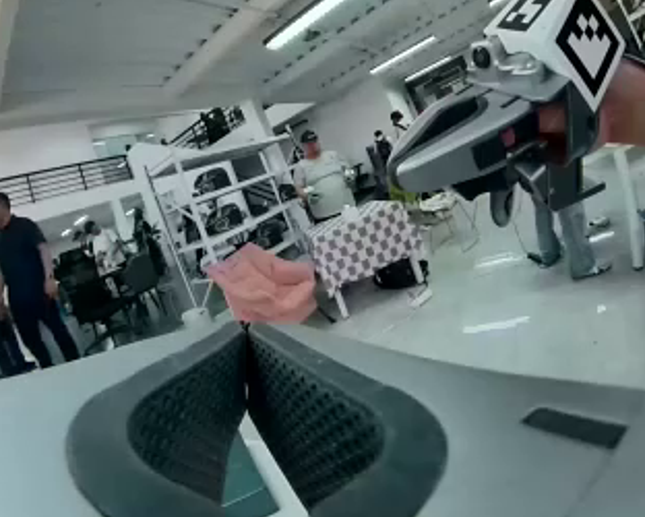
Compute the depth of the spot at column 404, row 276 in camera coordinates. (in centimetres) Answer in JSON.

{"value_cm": 361.2}

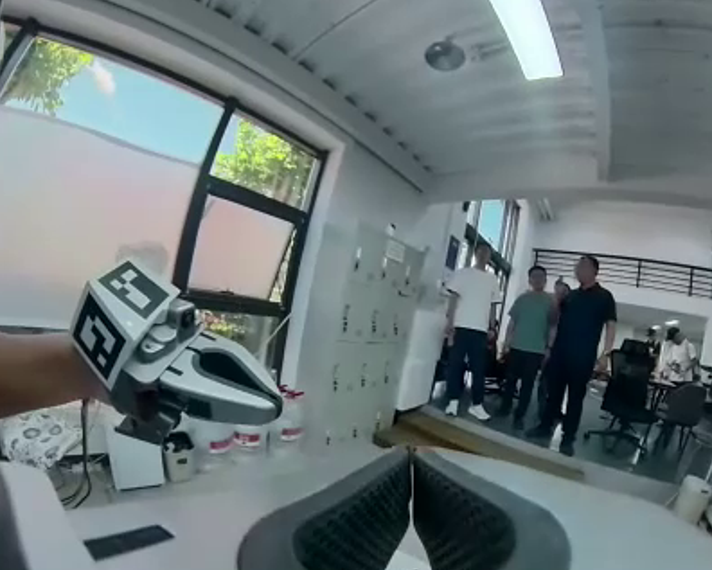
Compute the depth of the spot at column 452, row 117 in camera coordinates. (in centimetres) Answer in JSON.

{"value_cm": 247.9}

